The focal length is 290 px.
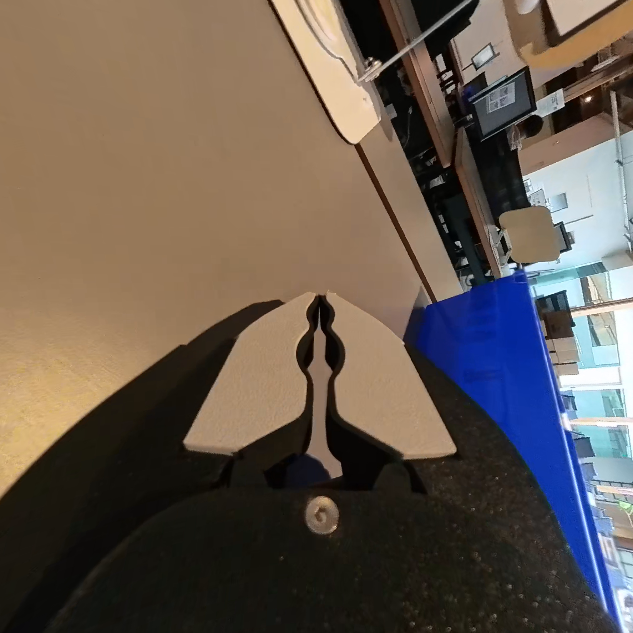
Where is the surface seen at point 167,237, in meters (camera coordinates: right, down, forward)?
(-0.059, -0.031, 0.115)

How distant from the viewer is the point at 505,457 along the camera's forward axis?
0.202 feet

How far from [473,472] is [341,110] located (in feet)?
1.00

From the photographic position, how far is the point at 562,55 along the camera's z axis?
0.26 m

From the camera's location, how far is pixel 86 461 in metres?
0.08

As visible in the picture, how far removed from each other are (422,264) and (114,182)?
1.125ft

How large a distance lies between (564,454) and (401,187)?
334 mm

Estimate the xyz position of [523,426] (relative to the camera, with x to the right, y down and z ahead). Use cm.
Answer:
(11.6, 6.1, 16.0)

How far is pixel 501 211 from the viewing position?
6.574 feet

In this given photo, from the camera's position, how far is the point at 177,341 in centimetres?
10.9

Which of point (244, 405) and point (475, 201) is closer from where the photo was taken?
point (244, 405)

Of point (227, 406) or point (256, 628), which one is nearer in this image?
point (256, 628)

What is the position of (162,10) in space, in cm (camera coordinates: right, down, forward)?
(-7.3, -14.6, 13.7)

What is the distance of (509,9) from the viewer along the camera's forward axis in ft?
0.83

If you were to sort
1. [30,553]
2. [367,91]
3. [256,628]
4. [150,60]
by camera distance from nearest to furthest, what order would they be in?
1. [256,628]
2. [30,553]
3. [150,60]
4. [367,91]

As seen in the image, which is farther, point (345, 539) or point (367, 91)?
point (367, 91)

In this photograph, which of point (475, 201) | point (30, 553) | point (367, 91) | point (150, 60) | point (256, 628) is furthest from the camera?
point (475, 201)

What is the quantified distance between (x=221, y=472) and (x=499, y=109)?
2372mm

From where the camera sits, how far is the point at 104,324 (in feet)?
0.30

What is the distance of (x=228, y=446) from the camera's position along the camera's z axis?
0.207ft

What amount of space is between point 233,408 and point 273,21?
281 mm

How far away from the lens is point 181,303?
113mm

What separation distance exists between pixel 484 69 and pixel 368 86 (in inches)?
263.78
